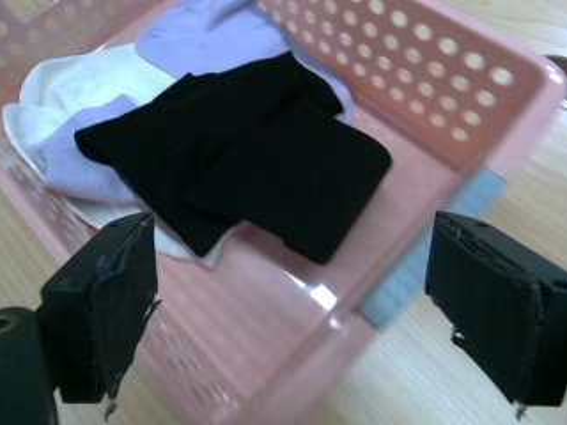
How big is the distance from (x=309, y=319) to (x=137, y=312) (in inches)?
5.72

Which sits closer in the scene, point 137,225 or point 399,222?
point 137,225

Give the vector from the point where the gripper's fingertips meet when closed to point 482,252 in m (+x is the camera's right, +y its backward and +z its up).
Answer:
(0.039, 0.032, 0.000)

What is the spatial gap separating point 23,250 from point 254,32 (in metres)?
0.217

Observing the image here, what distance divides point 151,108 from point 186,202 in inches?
2.90

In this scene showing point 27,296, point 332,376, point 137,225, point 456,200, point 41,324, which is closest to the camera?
point 41,324

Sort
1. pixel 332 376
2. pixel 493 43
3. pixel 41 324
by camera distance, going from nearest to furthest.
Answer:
pixel 41 324 → pixel 332 376 → pixel 493 43

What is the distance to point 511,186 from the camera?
246 millimetres

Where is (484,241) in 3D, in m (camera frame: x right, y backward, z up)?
(0.041, -0.081, -0.006)

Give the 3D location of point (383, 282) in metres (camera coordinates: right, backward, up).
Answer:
(0.035, -0.139, -0.025)

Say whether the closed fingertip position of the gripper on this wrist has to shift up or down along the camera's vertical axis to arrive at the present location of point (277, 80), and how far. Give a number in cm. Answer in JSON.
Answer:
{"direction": "up", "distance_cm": 8.4}

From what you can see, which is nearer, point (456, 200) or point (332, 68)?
point (456, 200)

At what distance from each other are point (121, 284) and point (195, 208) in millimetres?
144

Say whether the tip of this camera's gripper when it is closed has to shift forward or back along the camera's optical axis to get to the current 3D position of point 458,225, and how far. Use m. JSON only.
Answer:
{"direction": "back", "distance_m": 0.023}

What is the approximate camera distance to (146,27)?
30.2cm

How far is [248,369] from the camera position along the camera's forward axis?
205 millimetres

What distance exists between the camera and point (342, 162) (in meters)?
0.211

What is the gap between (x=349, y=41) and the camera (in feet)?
0.800

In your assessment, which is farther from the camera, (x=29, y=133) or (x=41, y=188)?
(x=29, y=133)

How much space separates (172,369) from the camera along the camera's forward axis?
0.460 feet

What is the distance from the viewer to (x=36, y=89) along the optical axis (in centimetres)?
26.4

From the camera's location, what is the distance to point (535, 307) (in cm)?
6.7

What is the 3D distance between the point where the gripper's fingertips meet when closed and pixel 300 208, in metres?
0.090

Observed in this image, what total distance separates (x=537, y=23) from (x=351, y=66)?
15.7 centimetres

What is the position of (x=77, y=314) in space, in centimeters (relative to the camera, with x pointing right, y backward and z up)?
(-3.5, -6.2, -1.7)

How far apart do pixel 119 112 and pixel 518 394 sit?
26.5cm

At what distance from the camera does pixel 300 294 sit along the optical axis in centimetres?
22.0
